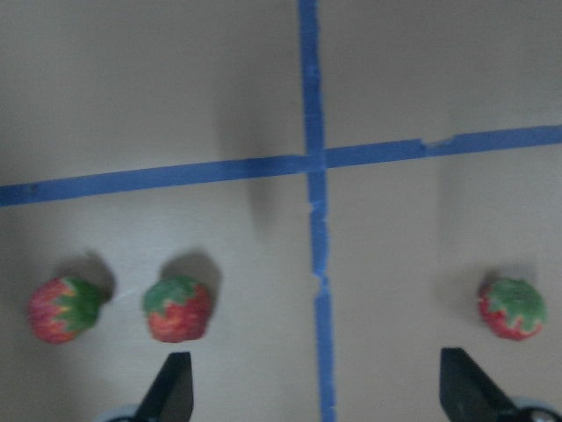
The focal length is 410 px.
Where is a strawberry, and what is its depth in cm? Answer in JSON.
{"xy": [176, 305], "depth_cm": 19.0}
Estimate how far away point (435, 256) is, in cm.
22.2
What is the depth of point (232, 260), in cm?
21.3
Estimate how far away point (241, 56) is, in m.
0.19
